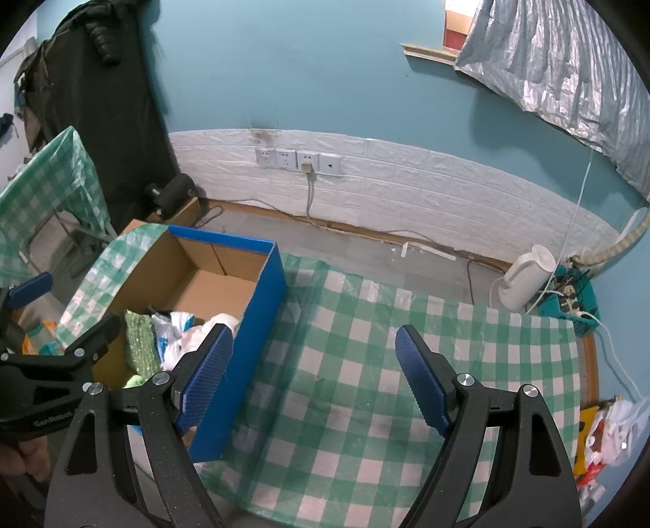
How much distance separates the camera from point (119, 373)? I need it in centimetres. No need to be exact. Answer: 29
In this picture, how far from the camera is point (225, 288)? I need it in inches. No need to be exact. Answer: 17
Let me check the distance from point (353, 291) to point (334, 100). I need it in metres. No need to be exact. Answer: 0.59
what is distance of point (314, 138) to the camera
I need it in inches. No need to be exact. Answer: 30
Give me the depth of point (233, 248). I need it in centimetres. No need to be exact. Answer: 38
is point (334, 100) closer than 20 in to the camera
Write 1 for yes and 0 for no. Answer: 0
